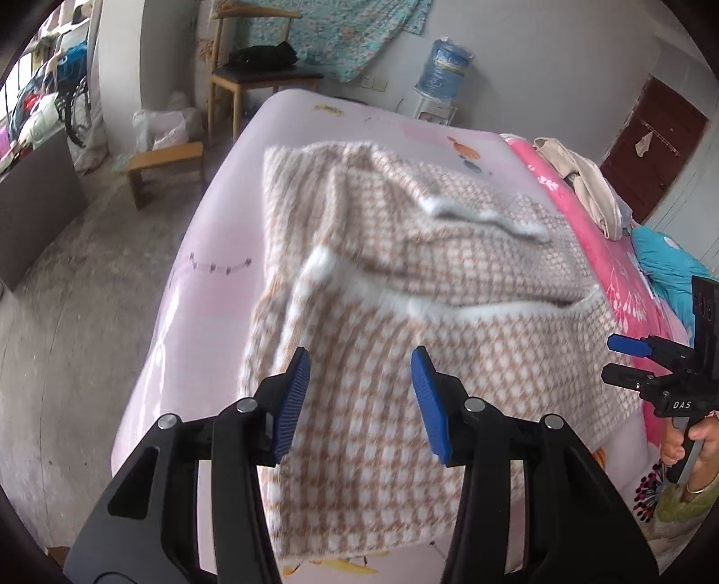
Operator: Work out whether the point at <299, 425> or the pink bed at pixel <211, 243> is the more distant one.
Robot: The pink bed at pixel <211, 243>
Operator: Report the depth value at the point at <374, 84>. Round it.
Robot: Approx. 145 centimetres
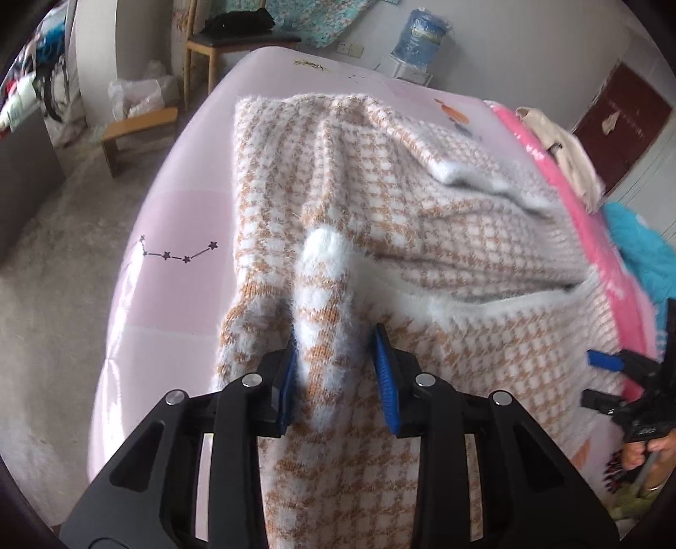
Operator: Work out whether the pink bed sheet at pixel <169, 211> or the point at <176, 370> is the more distant one.
Robot: The pink bed sheet at pixel <169, 211>
Operator: Report the depth value at the point at <303, 123>. Round it.
Robot: Approx. 17 centimetres
